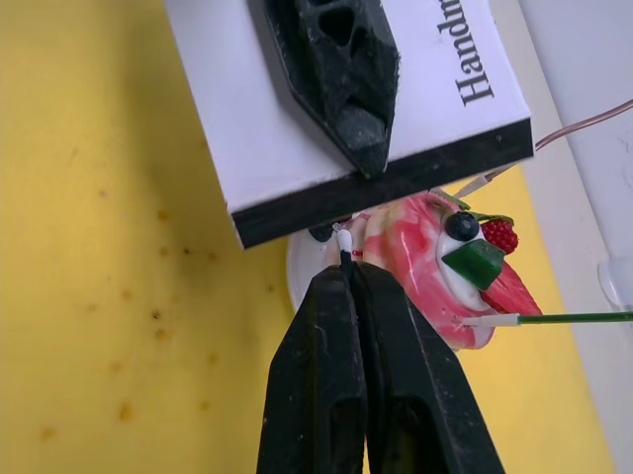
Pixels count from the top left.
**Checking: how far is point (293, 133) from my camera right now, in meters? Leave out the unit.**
0.107

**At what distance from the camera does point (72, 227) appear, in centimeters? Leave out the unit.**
15.0

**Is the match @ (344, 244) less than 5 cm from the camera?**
No

